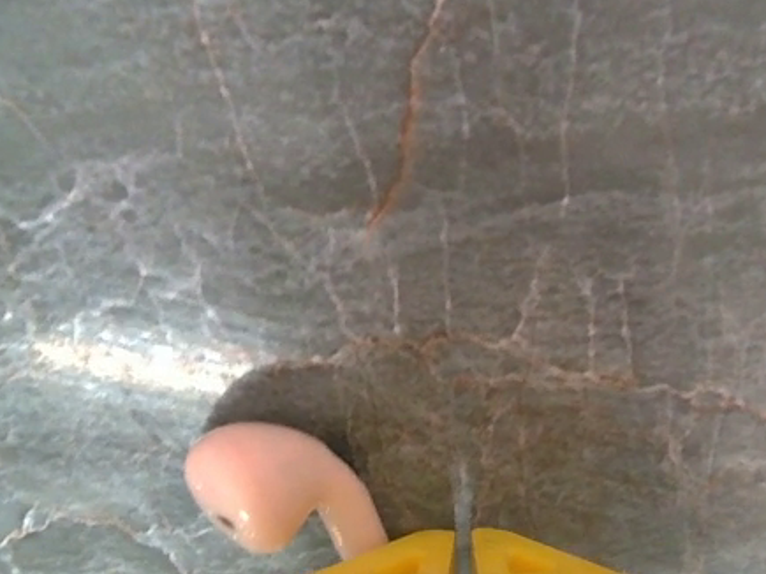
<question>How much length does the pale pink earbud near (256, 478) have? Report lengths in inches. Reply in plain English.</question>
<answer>I'd say 0.8 in.</answer>
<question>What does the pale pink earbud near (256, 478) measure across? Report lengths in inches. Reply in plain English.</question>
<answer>0.6 in, roughly.</answer>
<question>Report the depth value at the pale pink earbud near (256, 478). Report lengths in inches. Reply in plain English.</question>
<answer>That's 3.1 in.</answer>
